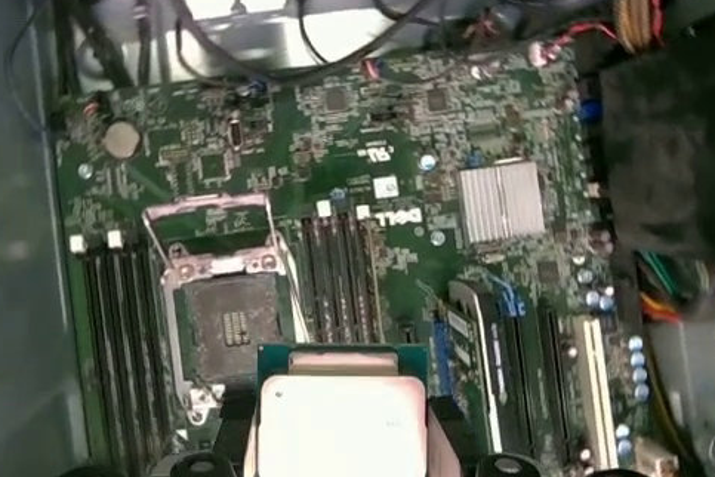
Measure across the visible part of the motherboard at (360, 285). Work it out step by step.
Actual size ≈ 30.7 cm
Edges: (75, 321), (606, 254)
Size in pixels = √((606 − 75)² + (321 − 254)²) = 535 px
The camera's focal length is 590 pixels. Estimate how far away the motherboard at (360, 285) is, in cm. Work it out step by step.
Distance from the camera = focal length × actual size / size in pixels = 590 × 30.7 / 535 = 33.9 cm
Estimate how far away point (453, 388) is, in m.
0.318
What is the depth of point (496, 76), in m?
0.341
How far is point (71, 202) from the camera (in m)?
0.334
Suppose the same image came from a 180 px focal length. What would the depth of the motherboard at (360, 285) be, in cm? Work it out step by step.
Distance from the camera = focal length × actual size / size in pixels = 180 × 30.7 / 535 = 10.3 cm
